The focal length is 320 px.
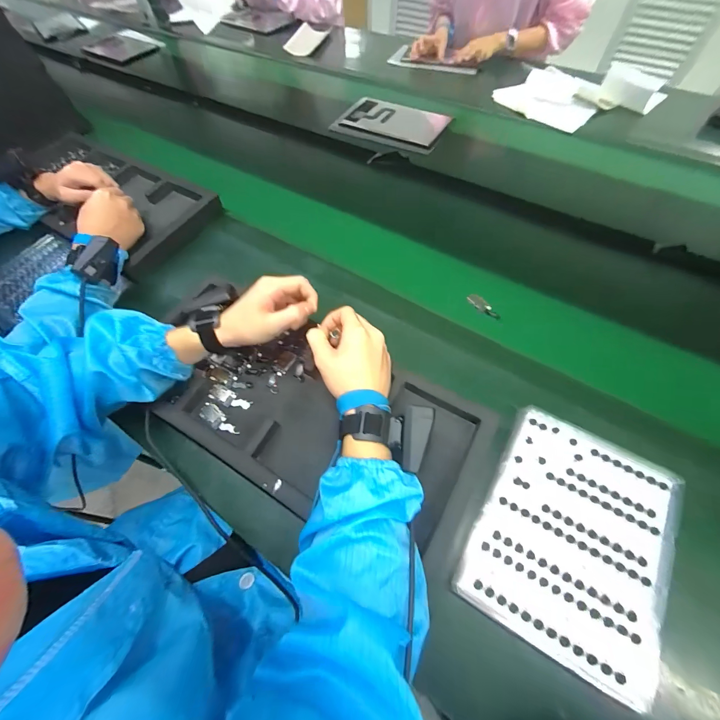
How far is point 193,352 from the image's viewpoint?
0.413m

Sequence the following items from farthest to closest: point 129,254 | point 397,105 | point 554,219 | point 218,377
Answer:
1. point 397,105
2. point 554,219
3. point 129,254
4. point 218,377

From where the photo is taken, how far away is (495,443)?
379 millimetres

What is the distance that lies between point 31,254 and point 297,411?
63.1 cm

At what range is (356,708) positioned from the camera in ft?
0.688

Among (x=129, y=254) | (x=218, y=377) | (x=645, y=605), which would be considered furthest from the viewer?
(x=129, y=254)

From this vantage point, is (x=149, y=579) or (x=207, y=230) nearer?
(x=149, y=579)

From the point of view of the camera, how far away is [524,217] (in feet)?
2.148

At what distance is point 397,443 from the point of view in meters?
0.346

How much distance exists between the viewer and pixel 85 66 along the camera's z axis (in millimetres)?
1045

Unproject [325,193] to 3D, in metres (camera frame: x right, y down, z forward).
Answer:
(-0.084, -0.407, 0.792)

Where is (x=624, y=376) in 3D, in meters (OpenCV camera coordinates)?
(0.375, 0.024, 0.458)

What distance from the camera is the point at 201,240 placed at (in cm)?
58.8

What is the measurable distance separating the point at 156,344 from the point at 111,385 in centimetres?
7.0

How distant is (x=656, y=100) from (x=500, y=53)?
47.5 cm

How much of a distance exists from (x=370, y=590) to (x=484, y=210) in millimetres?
712

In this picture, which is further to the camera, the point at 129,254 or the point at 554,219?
the point at 554,219

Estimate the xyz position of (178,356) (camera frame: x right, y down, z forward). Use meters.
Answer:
(-0.228, -0.005, 0.408)

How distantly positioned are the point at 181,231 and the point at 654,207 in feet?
2.987

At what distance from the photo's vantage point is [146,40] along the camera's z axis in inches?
44.86

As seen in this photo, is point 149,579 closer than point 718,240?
Yes

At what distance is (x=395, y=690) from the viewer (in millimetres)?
205

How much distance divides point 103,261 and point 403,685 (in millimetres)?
602
